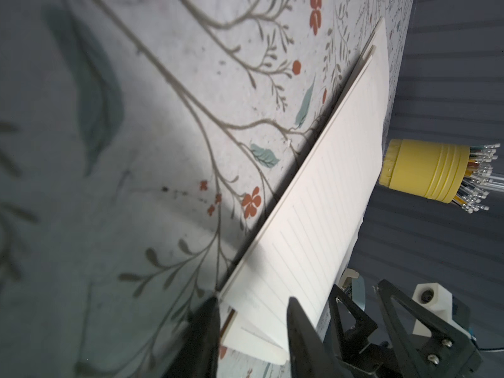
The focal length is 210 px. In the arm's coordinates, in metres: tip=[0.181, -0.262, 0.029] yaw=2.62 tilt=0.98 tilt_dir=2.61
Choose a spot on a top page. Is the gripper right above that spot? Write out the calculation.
Top page: at (327, 184)
Where the gripper would land: (235, 297)
Gap right in the picture ≈ 0.092 m
Gap up in the picture ≈ 0.022 m
Picture right, in the arm's axes = (cos(yaw), sin(yaw)) = (cos(2.62), sin(2.62)) = (-0.867, 0.498)
Picture up, in the arm's axes = (-sin(yaw), cos(yaw)) = (-0.498, -0.867)
Move = gap right · picture right + gap up · picture up = 0.092 · (-0.867, 0.498) + 0.022 · (-0.498, -0.867) = (-0.091, 0.027) m
New position = tip + move = (0.181, -0.262) + (-0.091, 0.027) = (0.090, -0.235) m
Length of the move = √((-0.091)² + 0.027²) = 0.095 m
Lined up (within 0.02 m)? 0.095 ≥ 0.02, so no
